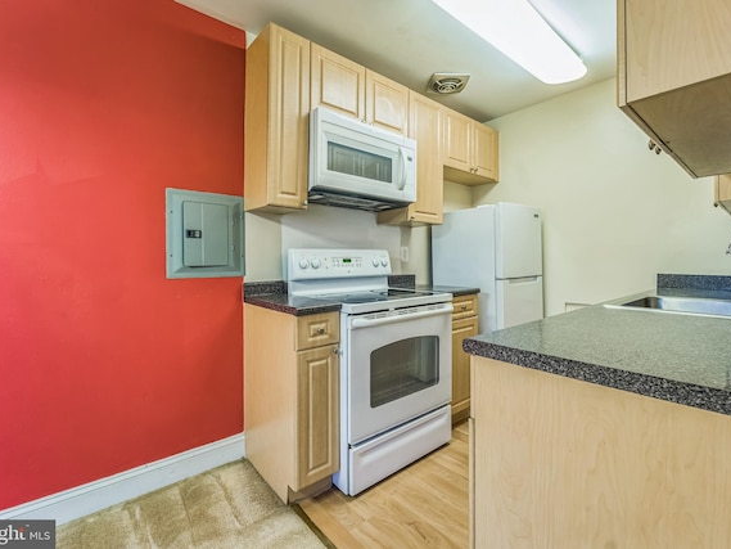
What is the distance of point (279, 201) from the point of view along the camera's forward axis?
1.87 m

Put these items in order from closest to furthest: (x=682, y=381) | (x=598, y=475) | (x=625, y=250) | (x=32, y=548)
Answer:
(x=682, y=381)
(x=598, y=475)
(x=32, y=548)
(x=625, y=250)

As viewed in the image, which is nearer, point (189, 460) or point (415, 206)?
point (189, 460)

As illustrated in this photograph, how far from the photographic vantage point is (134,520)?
160 cm

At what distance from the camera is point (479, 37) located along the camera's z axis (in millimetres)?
2074

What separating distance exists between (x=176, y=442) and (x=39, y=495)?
0.52m

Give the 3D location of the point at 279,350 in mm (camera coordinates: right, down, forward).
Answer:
(-410, 363, 1733)

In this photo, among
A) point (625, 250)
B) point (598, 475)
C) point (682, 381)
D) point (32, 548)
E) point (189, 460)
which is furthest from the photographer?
point (625, 250)

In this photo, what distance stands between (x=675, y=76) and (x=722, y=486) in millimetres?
666

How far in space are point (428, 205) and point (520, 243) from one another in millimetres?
751

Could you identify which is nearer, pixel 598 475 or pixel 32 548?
pixel 598 475

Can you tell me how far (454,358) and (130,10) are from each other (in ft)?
8.44

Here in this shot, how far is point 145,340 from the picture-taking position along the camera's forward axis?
180 cm

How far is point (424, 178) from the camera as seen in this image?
2.56m

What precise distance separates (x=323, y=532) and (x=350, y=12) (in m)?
2.49

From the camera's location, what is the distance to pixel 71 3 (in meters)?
1.61

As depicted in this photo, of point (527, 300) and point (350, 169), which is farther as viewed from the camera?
point (527, 300)

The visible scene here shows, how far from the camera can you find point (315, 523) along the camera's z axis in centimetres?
155

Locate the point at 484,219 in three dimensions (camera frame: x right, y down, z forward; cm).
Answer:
(87, -40, 257)

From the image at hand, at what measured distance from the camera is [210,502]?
5.62 ft

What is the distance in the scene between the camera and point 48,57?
61.5 inches

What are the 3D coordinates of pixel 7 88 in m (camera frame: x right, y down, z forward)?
(-1.43, -0.75, 1.48)

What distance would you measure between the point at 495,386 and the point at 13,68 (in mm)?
2147
